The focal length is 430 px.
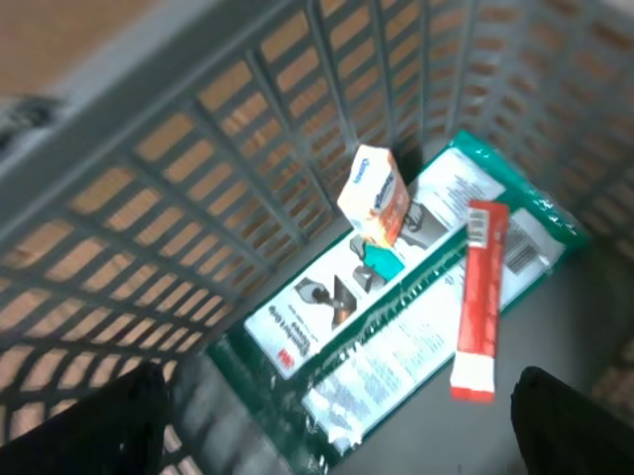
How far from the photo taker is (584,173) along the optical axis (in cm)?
29.7

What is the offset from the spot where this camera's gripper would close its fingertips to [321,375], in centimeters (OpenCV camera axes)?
(0.0, 7.5, 24.5)

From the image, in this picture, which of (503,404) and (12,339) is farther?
(503,404)

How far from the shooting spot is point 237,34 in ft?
0.606

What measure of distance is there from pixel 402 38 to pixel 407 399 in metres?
0.255

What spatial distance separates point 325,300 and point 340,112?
155 mm

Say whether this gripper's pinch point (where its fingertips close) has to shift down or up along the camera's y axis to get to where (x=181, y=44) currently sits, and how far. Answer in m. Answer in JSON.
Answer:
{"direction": "up", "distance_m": 0.111}

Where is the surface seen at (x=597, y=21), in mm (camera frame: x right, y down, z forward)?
(150, -116, 219)

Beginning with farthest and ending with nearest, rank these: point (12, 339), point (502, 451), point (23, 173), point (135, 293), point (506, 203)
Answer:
point (506, 203)
point (502, 451)
point (135, 293)
point (12, 339)
point (23, 173)

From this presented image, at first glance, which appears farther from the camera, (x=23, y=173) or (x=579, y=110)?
(x=579, y=110)

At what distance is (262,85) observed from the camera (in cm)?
21.2

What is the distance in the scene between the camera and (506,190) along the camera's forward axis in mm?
352

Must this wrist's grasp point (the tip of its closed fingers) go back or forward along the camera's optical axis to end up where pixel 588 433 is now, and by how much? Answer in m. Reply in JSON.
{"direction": "back", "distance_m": 0.030}

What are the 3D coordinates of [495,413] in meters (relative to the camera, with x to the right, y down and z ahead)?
(0.135, 0.133, 0.313)

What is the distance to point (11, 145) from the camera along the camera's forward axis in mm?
164

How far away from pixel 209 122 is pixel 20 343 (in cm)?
14.9

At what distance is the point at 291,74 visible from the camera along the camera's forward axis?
0.720 feet

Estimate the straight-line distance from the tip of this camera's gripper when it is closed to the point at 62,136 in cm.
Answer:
14.4

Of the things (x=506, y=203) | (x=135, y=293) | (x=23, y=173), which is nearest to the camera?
(x=23, y=173)

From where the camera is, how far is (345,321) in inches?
13.64

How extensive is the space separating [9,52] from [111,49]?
38 millimetres

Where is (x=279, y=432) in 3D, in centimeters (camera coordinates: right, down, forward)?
(-2.9, 15.2, 33.5)

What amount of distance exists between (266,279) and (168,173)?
16.7 centimetres

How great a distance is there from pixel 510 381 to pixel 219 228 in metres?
0.243

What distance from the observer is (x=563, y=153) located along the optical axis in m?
0.301

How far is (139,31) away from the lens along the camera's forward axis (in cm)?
16.8

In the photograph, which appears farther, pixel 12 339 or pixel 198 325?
pixel 198 325
